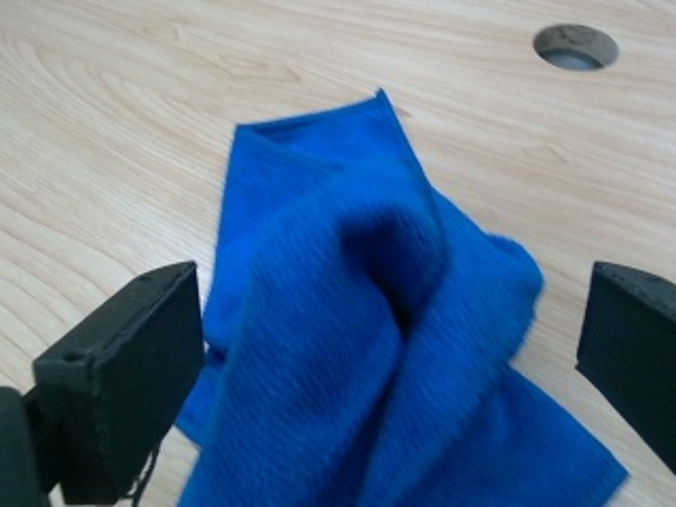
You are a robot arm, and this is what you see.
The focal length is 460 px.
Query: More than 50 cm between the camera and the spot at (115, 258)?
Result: no
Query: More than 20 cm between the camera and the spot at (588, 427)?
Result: no
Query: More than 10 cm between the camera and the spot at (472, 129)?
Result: yes
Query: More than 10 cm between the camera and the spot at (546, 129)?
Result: yes
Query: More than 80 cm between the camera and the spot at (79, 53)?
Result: no
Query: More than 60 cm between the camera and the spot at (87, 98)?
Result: no
